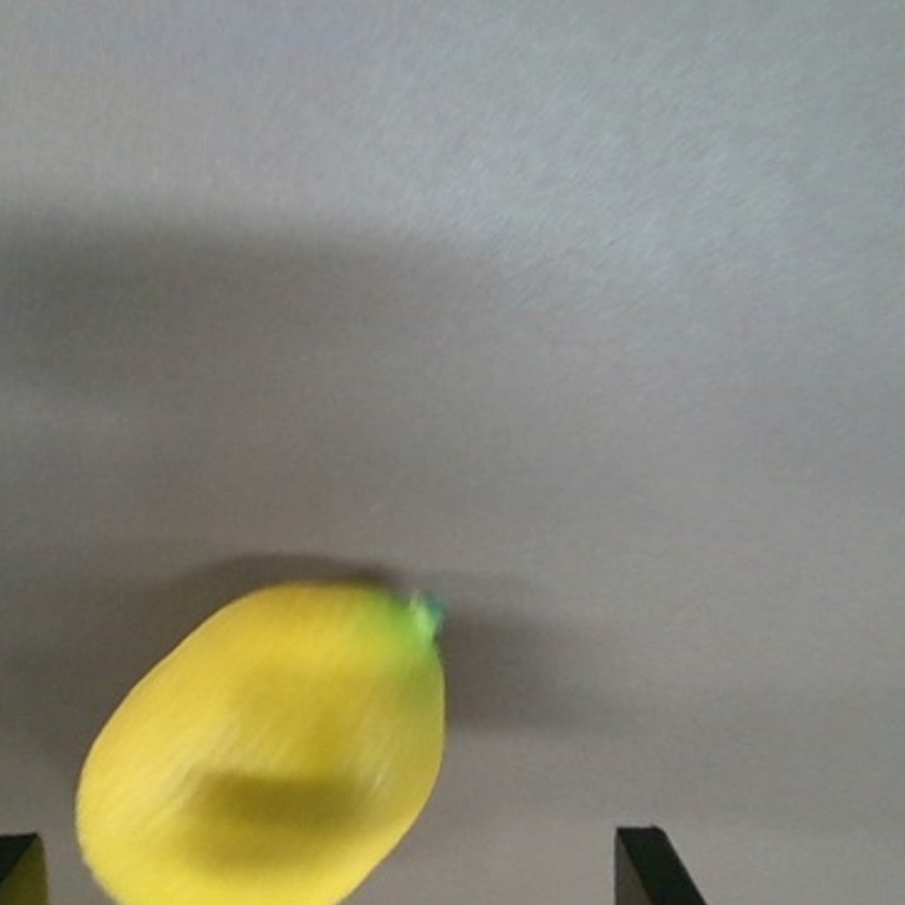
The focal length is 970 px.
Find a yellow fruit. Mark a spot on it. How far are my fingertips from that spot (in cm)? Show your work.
Where the fingertips would meet: pixel (333, 844), depth ≈ 16.4 cm
Yellow fruit: pixel (267, 764), depth ≈ 16.9 cm
Forward = object depth − fingertip depth = 16.9 − 16.4 = 0.5 cm
Right of the fingertips ≈ -1.2 cm
Down from the fingertips ≈ -1.2 cm
Total distance = √(forward² + right² + down²) = √(0.5² + (-1.2)² + (-1.2)²) = 1.8 cm
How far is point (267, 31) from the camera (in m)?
0.18
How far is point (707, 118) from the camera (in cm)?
19.0
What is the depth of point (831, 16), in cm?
18.5
